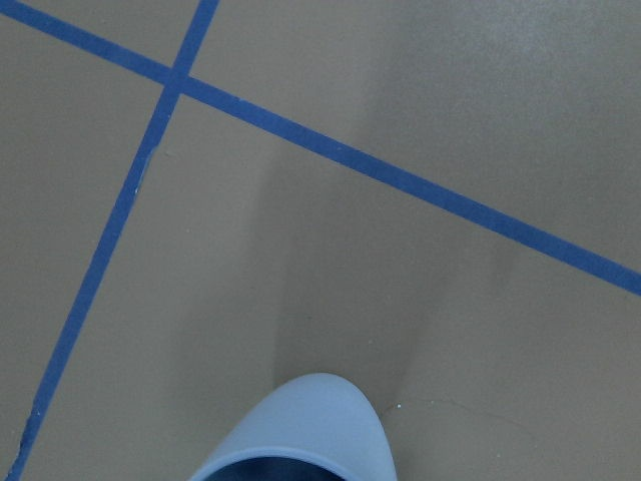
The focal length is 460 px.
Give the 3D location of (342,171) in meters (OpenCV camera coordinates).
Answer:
(0.011, -0.034, 0.237)

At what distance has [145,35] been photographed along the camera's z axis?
0.804 feet

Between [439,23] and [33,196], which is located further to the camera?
[33,196]

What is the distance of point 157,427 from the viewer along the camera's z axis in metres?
0.258

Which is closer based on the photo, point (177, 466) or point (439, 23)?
point (439, 23)

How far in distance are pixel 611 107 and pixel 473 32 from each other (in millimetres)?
75

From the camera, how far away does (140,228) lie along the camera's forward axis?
0.252m

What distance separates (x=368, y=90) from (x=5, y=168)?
0.677 ft

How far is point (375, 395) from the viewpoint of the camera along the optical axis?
0.243 m

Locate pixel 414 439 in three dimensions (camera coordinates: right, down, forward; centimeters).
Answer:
(4.9, 10.5, 24.2)

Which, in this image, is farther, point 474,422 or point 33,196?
point 33,196

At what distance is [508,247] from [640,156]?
0.074 meters

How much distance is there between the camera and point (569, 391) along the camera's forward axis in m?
0.231

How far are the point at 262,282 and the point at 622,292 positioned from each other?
17.9 centimetres

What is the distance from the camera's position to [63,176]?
10.06 inches

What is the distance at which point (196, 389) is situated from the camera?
254 mm

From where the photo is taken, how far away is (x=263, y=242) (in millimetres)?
244

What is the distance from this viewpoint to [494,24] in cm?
22.4

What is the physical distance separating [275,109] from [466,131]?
0.317 feet

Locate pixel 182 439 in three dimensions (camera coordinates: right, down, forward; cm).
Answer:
(-7.7, 11.2, 25.7)

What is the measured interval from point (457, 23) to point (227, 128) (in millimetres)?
126
